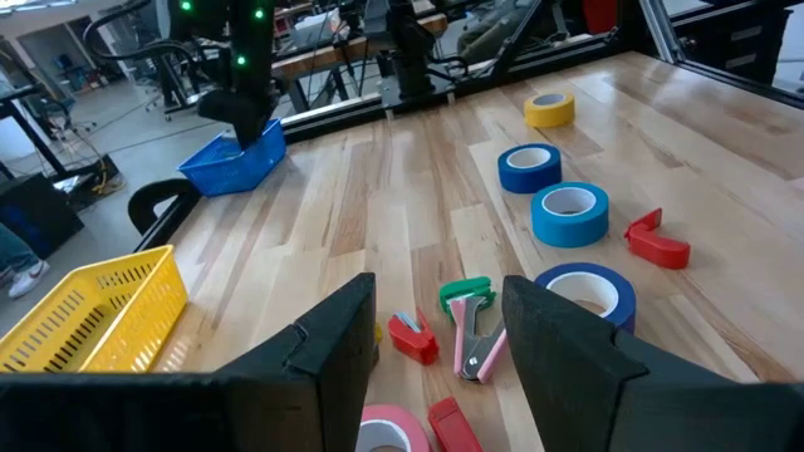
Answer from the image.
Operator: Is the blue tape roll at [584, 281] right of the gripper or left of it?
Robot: Right.
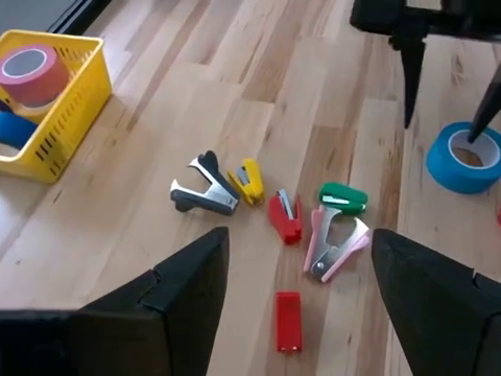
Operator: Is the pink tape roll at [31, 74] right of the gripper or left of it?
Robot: Left.
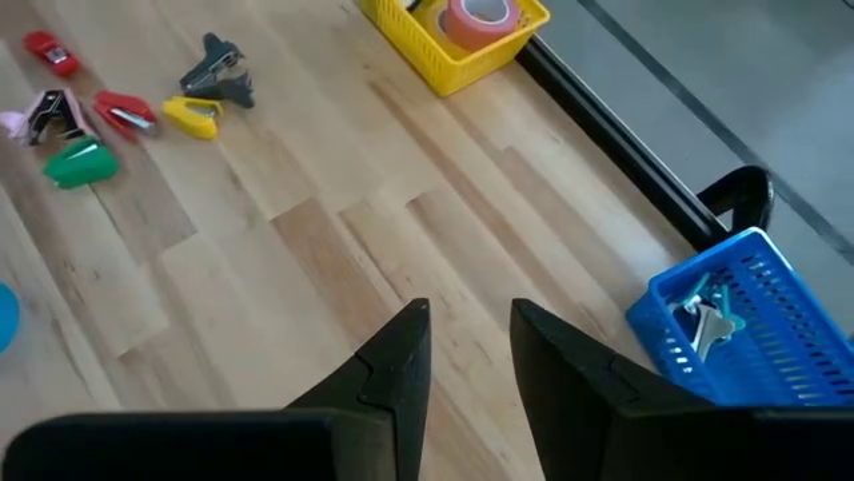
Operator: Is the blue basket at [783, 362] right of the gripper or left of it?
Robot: Right.
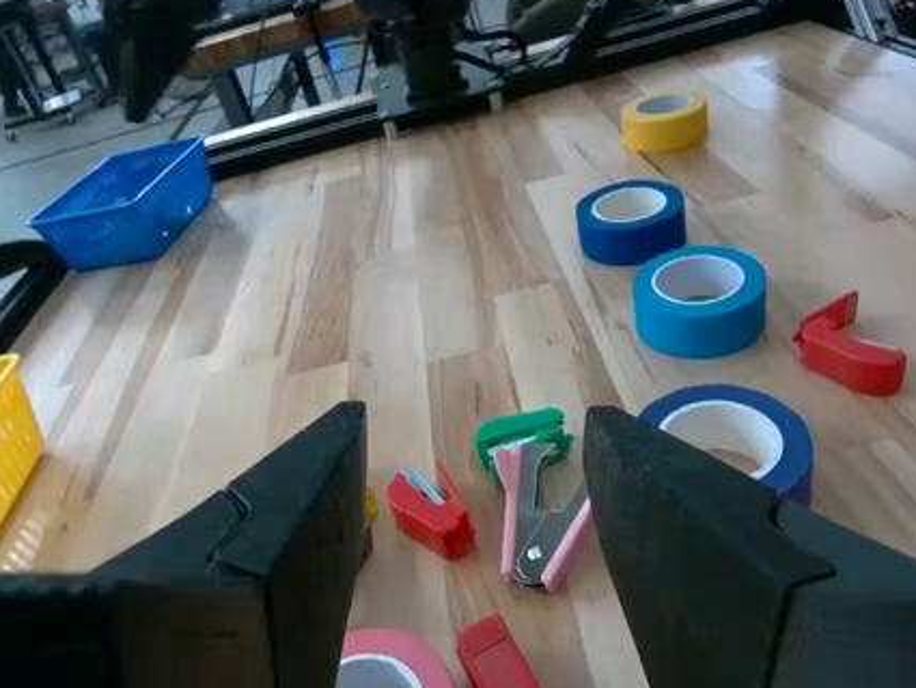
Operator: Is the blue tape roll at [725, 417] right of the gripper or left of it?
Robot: Right.
